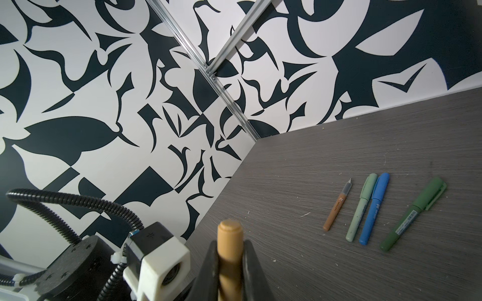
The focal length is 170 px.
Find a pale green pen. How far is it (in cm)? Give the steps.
Position in the image: (367, 189)
Endpoints: (348, 240), (373, 173)
Size in the image = sqrt((373 - 348)**2 + (240 - 173)**2) = 72 px
True size ~ 13.6 cm
Distance = focal length * true size / size in the image = 170 * 13.6 / 72 = 32.1 cm
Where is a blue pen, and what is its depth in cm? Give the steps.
Position in the image: (382, 181)
Endpoints: (361, 244), (384, 173)
Size in the image = sqrt((384 - 361)**2 + (244 - 173)**2) = 75 px
True size ~ 13.6 cm
Distance = focal length * true size / size in the image = 170 * 13.6 / 75 = 30.8 cm
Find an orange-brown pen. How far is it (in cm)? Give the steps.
Position in the image: (342, 197)
Endpoints: (324, 230), (351, 180)
Size in the image = sqrt((351 - 324)**2 + (230 - 180)**2) = 57 px
True size ~ 11.9 cm
Distance = focal length * true size / size in the image = 170 * 11.9 / 57 = 35.5 cm
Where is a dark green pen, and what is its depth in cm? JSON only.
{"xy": [425, 200], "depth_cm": 25.1}
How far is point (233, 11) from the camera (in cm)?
55.8
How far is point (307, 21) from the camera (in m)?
0.458
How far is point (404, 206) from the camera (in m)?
0.272
